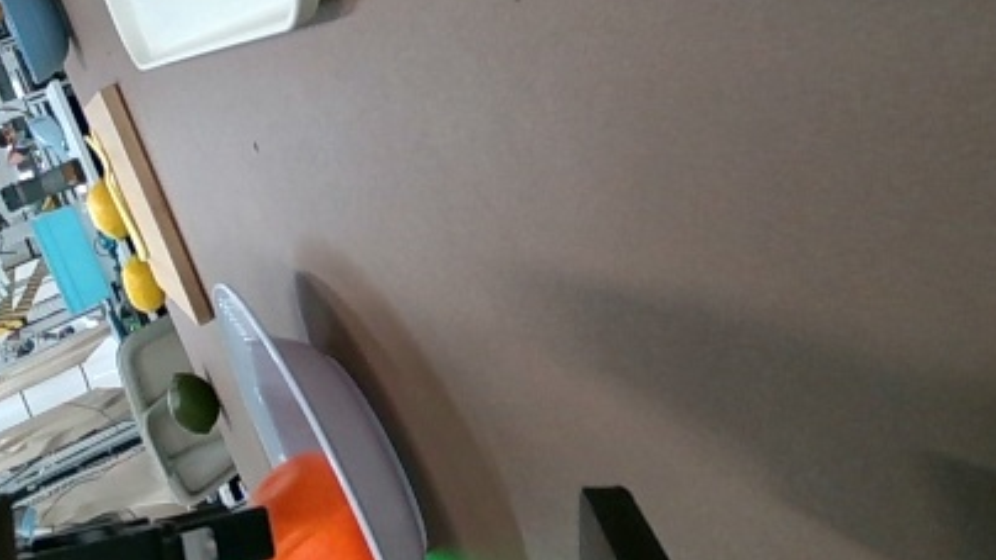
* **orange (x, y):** x=314, y=534
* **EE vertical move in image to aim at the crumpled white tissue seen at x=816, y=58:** Crumpled white tissue not found
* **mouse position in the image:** No mouse in this image
